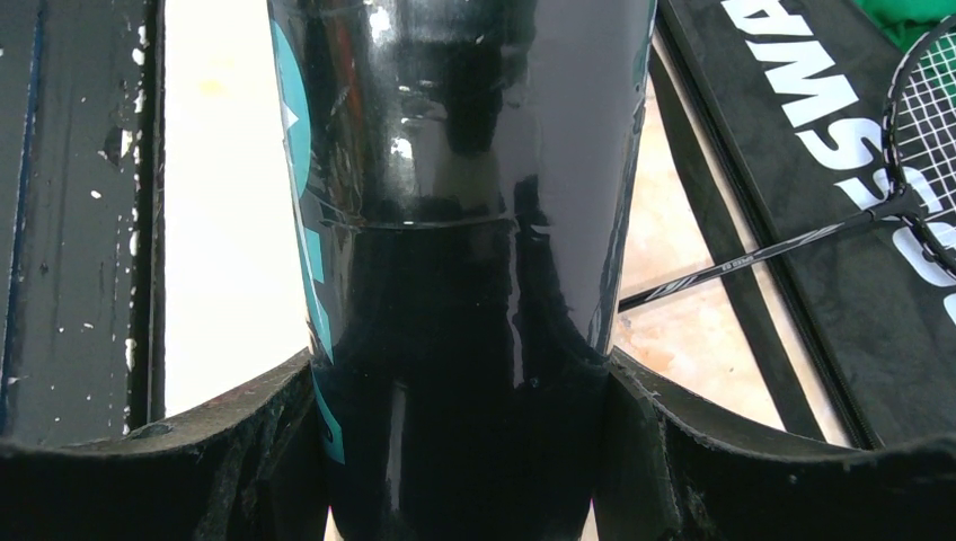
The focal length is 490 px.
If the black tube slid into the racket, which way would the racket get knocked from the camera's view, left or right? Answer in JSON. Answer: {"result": "right"}
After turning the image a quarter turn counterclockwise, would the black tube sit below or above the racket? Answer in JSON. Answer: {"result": "below"}
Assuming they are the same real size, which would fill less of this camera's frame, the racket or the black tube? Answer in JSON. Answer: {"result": "the racket"}
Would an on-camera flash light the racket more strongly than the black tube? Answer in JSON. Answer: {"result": "no"}
